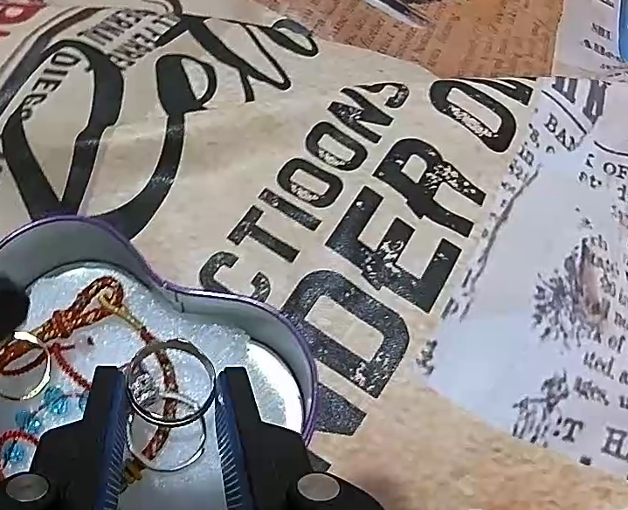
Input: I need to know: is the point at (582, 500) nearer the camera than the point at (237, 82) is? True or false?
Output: true
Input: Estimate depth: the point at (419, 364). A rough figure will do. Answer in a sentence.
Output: The point at (419, 364) sits about 17 cm away.
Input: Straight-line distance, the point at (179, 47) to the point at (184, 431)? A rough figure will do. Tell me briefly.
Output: Somewhere around 18 cm.
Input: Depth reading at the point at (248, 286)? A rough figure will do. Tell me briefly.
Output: About 17 cm from the camera.
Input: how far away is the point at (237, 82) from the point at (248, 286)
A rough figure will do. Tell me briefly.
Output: About 10 cm, straight-line.
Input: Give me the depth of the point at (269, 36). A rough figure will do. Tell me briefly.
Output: Somewhere near 28 cm.
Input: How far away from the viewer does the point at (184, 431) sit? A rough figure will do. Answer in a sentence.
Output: It's roughly 13 cm from the lens.
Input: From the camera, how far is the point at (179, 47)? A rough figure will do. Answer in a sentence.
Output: That's 24 cm.
